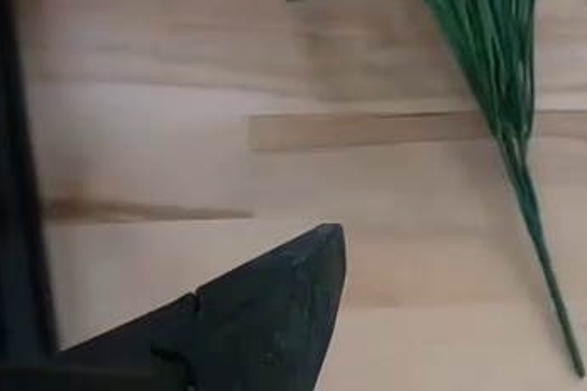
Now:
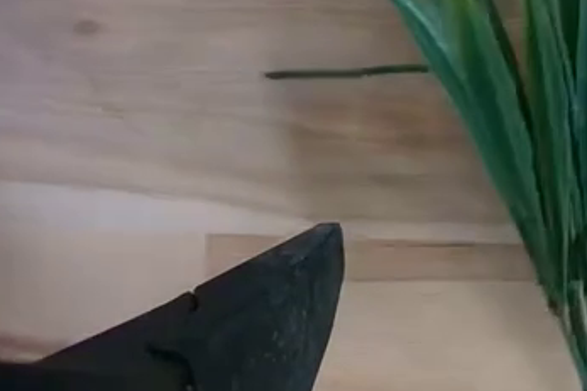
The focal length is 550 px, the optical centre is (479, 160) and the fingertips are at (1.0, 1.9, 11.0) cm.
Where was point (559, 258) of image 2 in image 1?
[492, 110]
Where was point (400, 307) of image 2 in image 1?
[388, 163]
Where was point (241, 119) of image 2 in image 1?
[269, 30]
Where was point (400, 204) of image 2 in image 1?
[384, 86]
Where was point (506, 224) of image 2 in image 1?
[461, 97]
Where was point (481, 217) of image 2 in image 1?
[443, 93]
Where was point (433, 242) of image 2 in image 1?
[410, 113]
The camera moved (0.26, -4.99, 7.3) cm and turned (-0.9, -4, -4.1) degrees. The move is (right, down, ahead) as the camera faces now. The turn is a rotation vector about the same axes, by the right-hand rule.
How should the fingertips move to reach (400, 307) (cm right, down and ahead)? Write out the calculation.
Same point in image 1: (388, 163)
Lens distortion: small
Corrected for the turn = (388, 163) rotated by (0.9, 4, 4.1) degrees = (427, 149)
Shift in y = 149 - 307 = -158 px
Pixels from centre = 149 - 160 = -11 px
Depth = (focal length · move down - pixels from centre · move ahead) / shift = (550 · (-4.99) - (-11) · 7.3) / (-158) = (-2744.5 - (-80.3)) / (-158) = -2664.2 / (-158) = 16.9 cm
Right of the camera = (x - centre x) · depth / focal length = (400 - 479) · 16.9 / 550 = -2.4 cm
Down from the camera = (y - centre y) · depth / focal length = (307 - 160) · 16.9 / 550 = 4.5 cm
Offset = (right, down, depth) - fingertips = (-2.4, 4.5, 16.9) - (1.0, 1.9, 11.0) = (-3.4, 2.6, 5.9) cm
Between the fingers? no
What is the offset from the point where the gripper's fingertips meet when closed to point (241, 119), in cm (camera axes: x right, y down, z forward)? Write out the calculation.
Same point in image 1: (269, 30)
Lens distortion: small
Corrected for the turn = (269, 30) rotated by (0.9, 4, 4.1) degrees = (321, 11)
Shift in y = 11 - 119 = -108 px
Pixels from centre = 11 - 160 = -149 px
Depth = (focal length · move down - pixels from centre · move ahead) / shift = (550 · (-4.99) - (-149) · 7.3) / (-108) = (-2744.5 - (-1087.7)) / (-108) = -1656.8 / (-108) = 15.3 cm
Right of the camera = (x - centre x) · depth / focal length = (241 - 479) · 15.3 / 550 = -6.6 cm
Down from the camera = (y - centre y) · depth / focal length = (119 - 160) · 15.3 / 550 = -1.1 cm
Offset = (right, down, depth) - fingertips = (-6.6, -1.1, 15.3) - (1.0, 1.9, 11.0) = (-7.6, -3.0, 4.3) cm
Between the fingers? no
